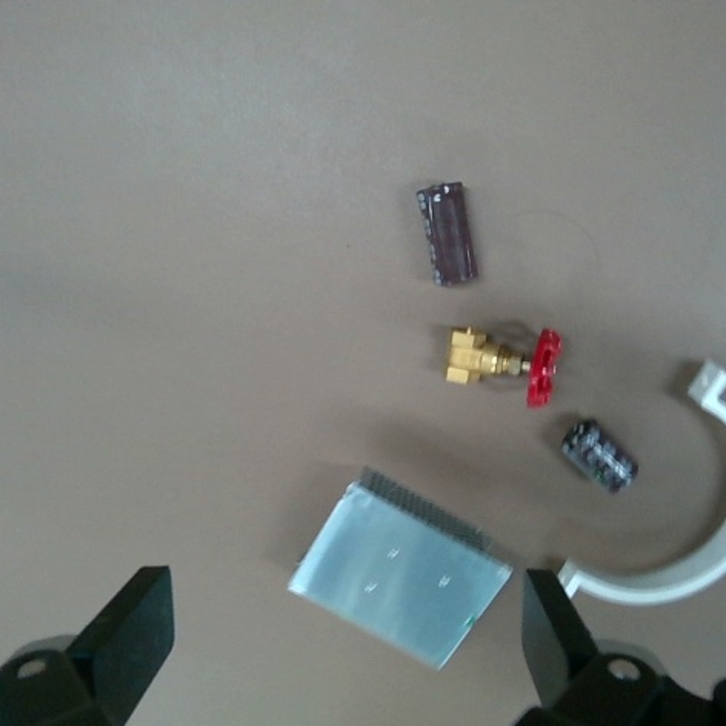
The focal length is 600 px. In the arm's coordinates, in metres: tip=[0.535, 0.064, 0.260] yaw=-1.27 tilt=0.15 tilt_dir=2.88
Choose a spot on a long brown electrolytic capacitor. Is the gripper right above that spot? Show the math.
Long brown electrolytic capacitor: at (448, 234)
Spot straight below the gripper: (400, 382)
Offset right in the image ≈ 0.032 m
Offset up in the image ≈ 0.101 m
Image right, in the arm's axes = (cos(yaw), sin(yaw)) = (cos(-1.27), sin(-1.27)) = (0.296, -0.955)
Image up, in the arm's axes = (-sin(yaw), cos(yaw)) = (0.955, 0.296)
Move = offset right · image right + offset up · image up = 0.032 · (0.296, -0.955) + 0.101 · (0.955, 0.296) = (0.106, -0.001) m
New position = tip + move = (0.535, 0.064) + (0.106, -0.001) = (0.641, 0.063) m
Length of the move = √(0.106² + (-0.001)²) = 0.106 m
Lined up (within 0.02 m)? 0.106 ≥ 0.02, so no
